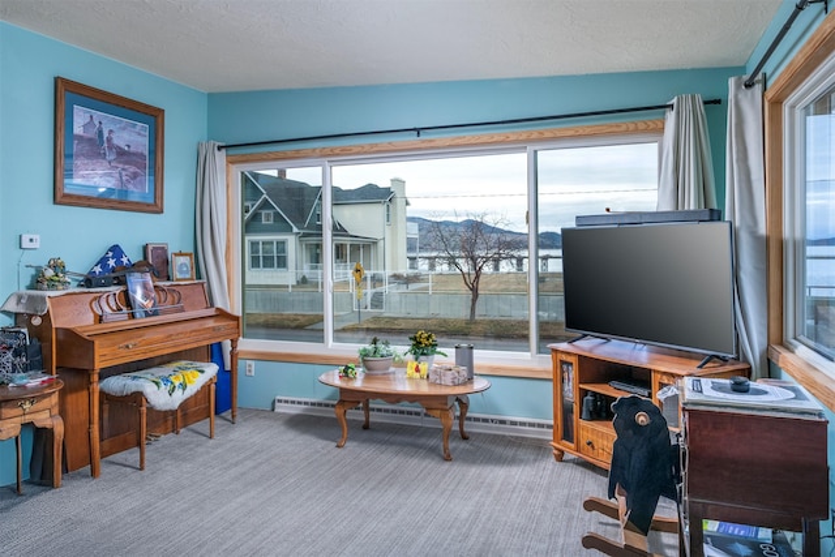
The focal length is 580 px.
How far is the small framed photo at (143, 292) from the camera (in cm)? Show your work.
Opposite edges: (137, 271), (146, 317)
Real size ≈ 30.5 cm
Apparent size = √((146 - 137)² + (317 - 271)²) = 47 px
Depth = focal length · real size / apparent size = 580 · 30.5 / 47 = 376.4 cm
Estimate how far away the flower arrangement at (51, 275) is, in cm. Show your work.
Opposite edges: (35, 281), (70, 281)
Real size ≈ 20.2 cm
Apparent size = 70 - 35 = 35 px
Depth = focal length · real size / apparent size = 580 · 20.2 / 35 = 334.7 cm
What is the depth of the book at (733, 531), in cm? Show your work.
Opposite edges: (703, 525), (772, 535)
Real size ≈ 25.7 cm
Apparent size = √((772 - 703)² + (535 - 525)²) = 70 px
Depth = focal length · real size / apparent size = 580 · 25.7 / 70 = 212.9 cm
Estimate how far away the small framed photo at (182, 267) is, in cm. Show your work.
Opposite edges: (182, 251), (182, 280)
Real size ≈ 22.0 cm
Apparent size = 280 - 251 = 29 px
Depth = focal length · real size / apparent size = 580 · 22.0 / 29 = 440.0 cm
